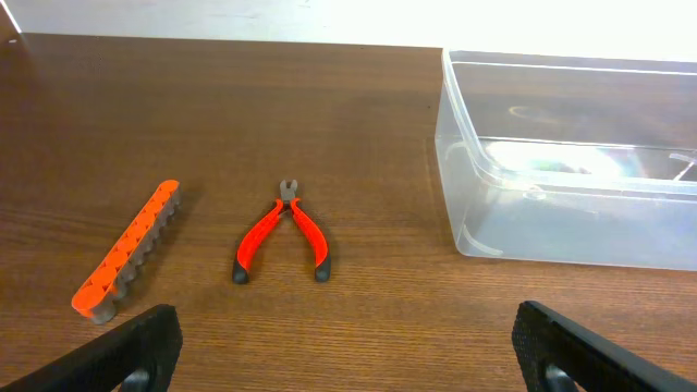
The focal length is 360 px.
**Question:** How far ahead of the fingertips, along the gripper's axis, is the container at pixel (x=567, y=137) in mm? Format: JSON
**Answer:** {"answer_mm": 315}

**Question:** right of the claw: the container at pixel (x=567, y=137)? Format: JSON
**Answer:** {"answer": true}

